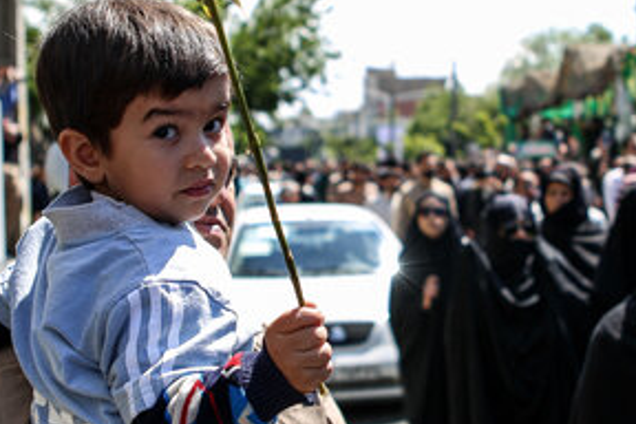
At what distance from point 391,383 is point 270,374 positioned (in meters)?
7.67

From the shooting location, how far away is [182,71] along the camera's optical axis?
57.9 inches

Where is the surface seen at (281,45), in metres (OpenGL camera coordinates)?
(-0.76, 3.48, -23.86)

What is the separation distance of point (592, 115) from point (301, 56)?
20.7ft

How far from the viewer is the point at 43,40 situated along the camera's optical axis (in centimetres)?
152

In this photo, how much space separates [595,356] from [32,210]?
12.2 meters

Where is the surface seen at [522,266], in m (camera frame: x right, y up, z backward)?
(0.99, -0.26, -5.51)

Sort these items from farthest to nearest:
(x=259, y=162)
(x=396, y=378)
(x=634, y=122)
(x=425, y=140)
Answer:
(x=425, y=140), (x=634, y=122), (x=396, y=378), (x=259, y=162)

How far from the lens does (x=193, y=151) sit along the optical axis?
1480 millimetres

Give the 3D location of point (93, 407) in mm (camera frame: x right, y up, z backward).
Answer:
(-280, -244, -1426)

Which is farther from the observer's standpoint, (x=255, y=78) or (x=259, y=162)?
(x=255, y=78)

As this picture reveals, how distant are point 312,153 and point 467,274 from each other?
59465mm

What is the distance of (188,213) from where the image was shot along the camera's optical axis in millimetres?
1506

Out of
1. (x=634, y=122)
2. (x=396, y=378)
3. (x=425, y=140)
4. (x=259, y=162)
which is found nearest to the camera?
(x=259, y=162)

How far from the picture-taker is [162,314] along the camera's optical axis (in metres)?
1.35

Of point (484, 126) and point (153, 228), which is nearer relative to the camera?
point (153, 228)

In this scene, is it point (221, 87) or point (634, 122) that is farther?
point (634, 122)

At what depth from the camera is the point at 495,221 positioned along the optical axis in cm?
553

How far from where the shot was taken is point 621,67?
67.3 feet

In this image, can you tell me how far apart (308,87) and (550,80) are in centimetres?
839

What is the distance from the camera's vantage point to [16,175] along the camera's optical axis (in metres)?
12.8

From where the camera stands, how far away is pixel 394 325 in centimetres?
717

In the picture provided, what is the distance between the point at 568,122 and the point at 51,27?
84.8 feet
